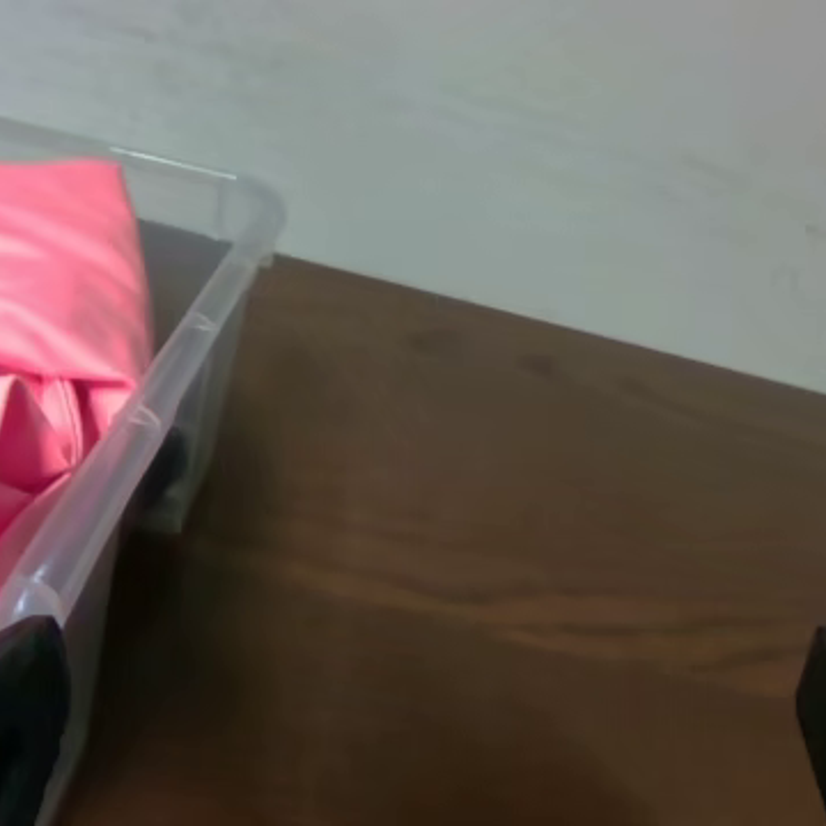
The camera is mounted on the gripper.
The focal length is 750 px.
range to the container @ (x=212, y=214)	0.329 metres
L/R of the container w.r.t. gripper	left
